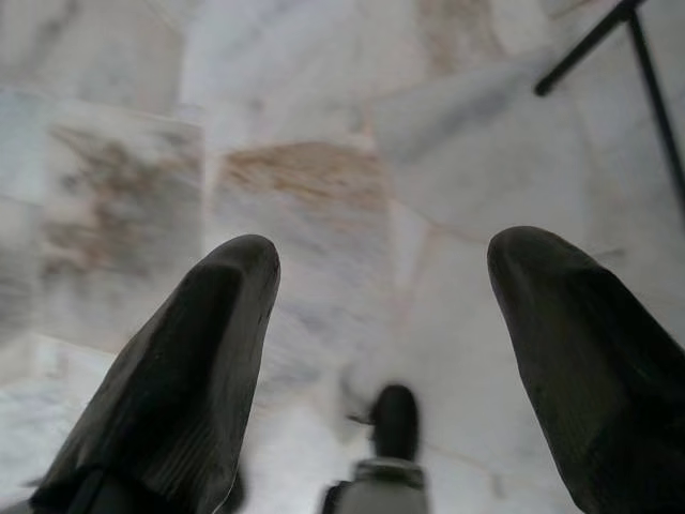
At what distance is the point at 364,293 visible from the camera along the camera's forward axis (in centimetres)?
67.2

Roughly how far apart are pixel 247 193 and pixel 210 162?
97 mm

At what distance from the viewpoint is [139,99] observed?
818mm

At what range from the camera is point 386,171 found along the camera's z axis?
69.2cm

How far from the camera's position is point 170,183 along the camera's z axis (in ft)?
2.528

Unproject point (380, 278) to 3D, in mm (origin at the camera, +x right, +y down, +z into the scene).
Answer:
(58, 43, 671)

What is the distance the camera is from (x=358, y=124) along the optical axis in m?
0.717

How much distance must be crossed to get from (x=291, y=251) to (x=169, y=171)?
0.278 m

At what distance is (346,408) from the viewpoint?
0.654 metres

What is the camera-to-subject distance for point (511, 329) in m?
0.094

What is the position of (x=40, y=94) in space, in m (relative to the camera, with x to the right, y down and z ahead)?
(-0.595, -0.306, 0.855)

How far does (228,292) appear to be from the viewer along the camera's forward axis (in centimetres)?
7.0

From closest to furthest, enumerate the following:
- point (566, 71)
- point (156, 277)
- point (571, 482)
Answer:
point (571, 482) → point (566, 71) → point (156, 277)

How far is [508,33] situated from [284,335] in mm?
599

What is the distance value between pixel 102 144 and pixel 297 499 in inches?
27.99

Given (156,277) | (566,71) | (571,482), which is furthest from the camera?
(156,277)

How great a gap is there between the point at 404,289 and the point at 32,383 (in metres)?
0.654

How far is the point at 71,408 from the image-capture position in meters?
0.724

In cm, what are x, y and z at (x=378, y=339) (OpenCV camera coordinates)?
(5.4, 13.5, 66.0)

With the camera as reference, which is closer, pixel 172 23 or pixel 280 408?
pixel 280 408

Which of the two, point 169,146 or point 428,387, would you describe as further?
point 169,146

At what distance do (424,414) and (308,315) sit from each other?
22.6cm

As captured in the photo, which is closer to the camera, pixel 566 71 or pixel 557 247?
pixel 557 247
